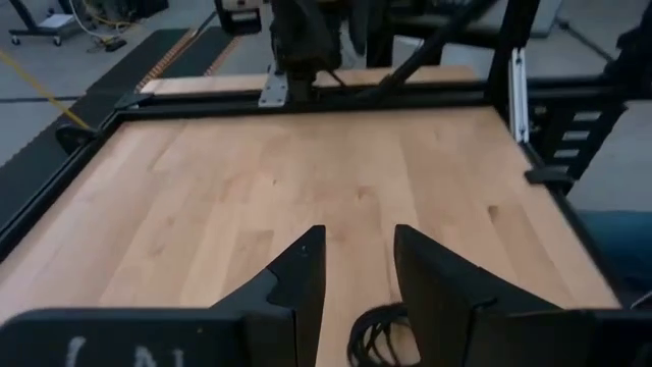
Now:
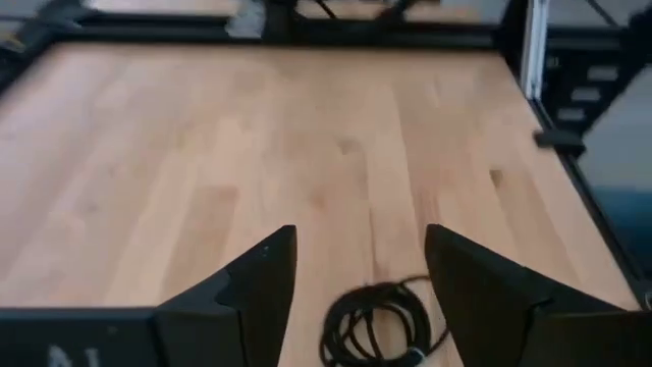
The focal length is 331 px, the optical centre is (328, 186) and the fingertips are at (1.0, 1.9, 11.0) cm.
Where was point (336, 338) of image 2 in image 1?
[361, 348]
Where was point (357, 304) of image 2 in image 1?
[376, 319]
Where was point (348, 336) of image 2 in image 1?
[371, 347]
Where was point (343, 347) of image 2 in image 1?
[368, 356]
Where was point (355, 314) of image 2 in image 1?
[375, 328]
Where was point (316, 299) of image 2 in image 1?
[344, 318]
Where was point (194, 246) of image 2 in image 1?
[240, 279]
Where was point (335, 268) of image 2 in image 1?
[358, 293]
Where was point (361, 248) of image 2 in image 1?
[378, 277]
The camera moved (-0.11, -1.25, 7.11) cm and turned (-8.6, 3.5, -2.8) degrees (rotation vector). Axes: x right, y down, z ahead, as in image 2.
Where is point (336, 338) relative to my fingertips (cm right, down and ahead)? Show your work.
Match in image 1: (361, 348)
Lens distortion: small
Corrected for the turn = (361, 348) rotated by (8.6, -3.5, 2.8) degrees = (333, 291)
Parallax in y = 291 - 338 = -47 px
Pixels from centre = 291 - 186 = 105 px
Depth = (focal length * move down - pixels from centre * move ahead) / parallax = (331 * (-1.25) - 105 * 7.11) / (-47) = (-413.75 - 746.55) / (-47) = -1160.3 / (-47) = 24.7 cm
Right of the camera = (x - centre x) * depth / focal length = (336 - 328) * 24.7 / 331 = 0.6 cm
Down from the camera = (y - centre y) * depth / focal length = (338 - 186) * 24.7 / 331 = 11.3 cm
Offset = (right, down, depth) - fingertips = (0.6, 11.3, 24.7) - (1.0, 1.9, 11.0) = (-0.4, 9.4, 13.7) cm
Would closing now pinch that exact spot? no
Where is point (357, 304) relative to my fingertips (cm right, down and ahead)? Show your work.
Match in image 1: (376, 319)
Lens distortion: small
Corrected for the turn = (376, 319) rotated by (8.6, -3.5, 2.8) degrees = (349, 265)
Parallax in y = 265 - 304 = -39 px
Pixels from centre = 265 - 186 = 79 px
Depth = (focal length * move down - pixels from centre * move ahead) / parallax = (331 * (-1.25) - 79 * 7.11) / (-39) = (-413.75 - 561.69) / (-39) = -975.44 / (-39) = 25.0 cm
Right of the camera = (x - centre x) * depth / focal length = (357 - 328) * 25.0 / 331 = 2.2 cm
Down from the camera = (y - centre y) * depth / focal length = (304 - 186) * 25.0 / 331 = 8.9 cm
Offset = (right, down, depth) - fingertips = (2.2, 8.9, 25.0) - (1.0, 1.9, 11.0) = (1.2, 7.0, 14.0) cm
Would closing now pinch that exact spot? no
